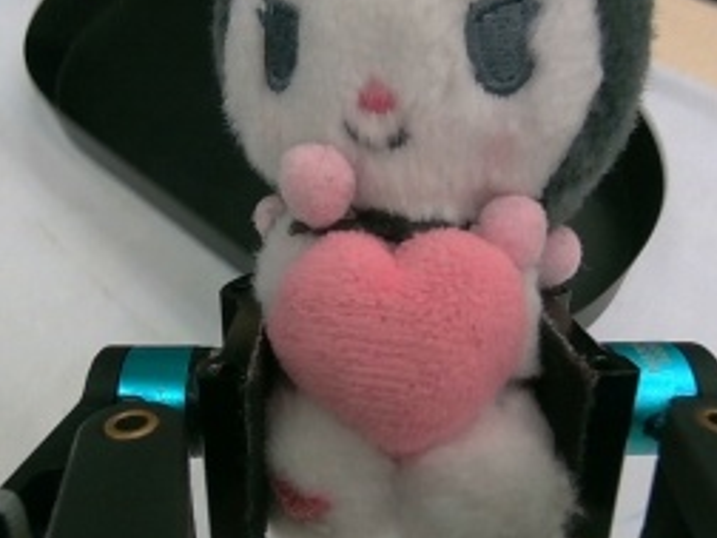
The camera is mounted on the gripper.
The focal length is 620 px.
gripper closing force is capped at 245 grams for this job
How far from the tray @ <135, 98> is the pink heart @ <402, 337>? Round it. ~0.27 meters
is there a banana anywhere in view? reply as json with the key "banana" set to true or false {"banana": false}
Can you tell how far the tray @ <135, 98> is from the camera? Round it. Maybe 0.29 meters.
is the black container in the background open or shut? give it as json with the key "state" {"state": "open"}
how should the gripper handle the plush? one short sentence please hold it gently around its sides so the soft body doesn't get crushed.
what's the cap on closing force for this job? 245 grams
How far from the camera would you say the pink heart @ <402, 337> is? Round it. Looks like 0.07 meters.
